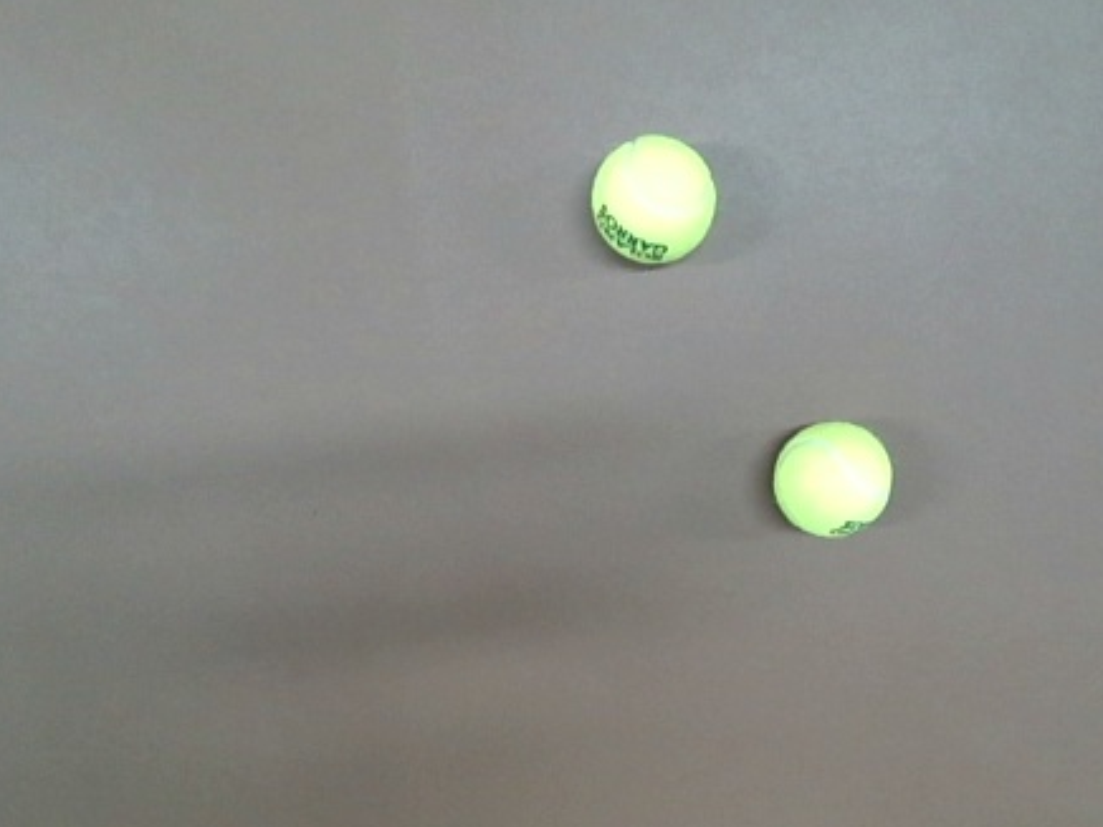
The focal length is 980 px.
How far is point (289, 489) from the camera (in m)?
0.62
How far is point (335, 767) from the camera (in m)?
0.67
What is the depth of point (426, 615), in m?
0.64
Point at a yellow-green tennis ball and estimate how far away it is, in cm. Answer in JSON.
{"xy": [653, 198], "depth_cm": 51.4}
